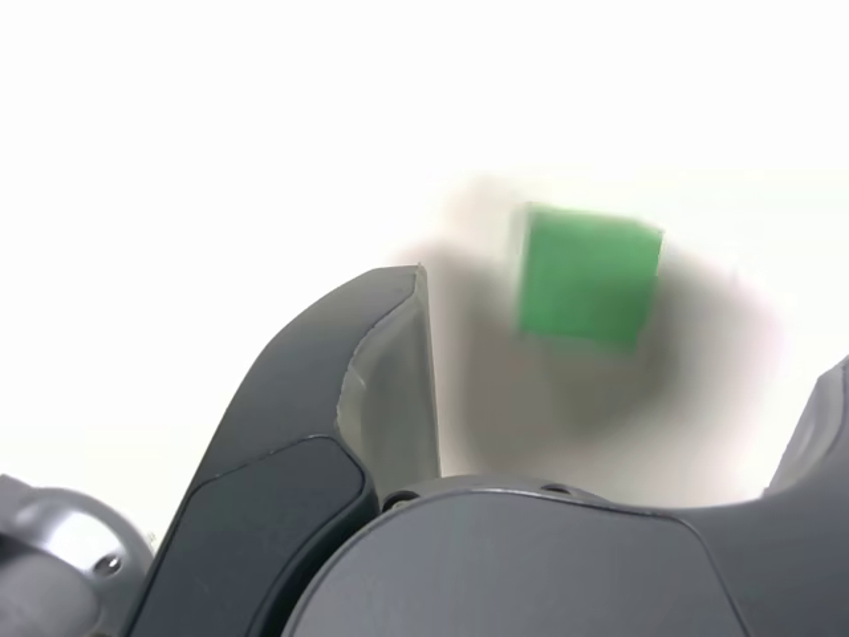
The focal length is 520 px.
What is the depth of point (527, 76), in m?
0.185
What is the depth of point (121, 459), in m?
0.282
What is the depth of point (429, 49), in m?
0.187
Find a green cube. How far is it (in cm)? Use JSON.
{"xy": [590, 264], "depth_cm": 16.5}
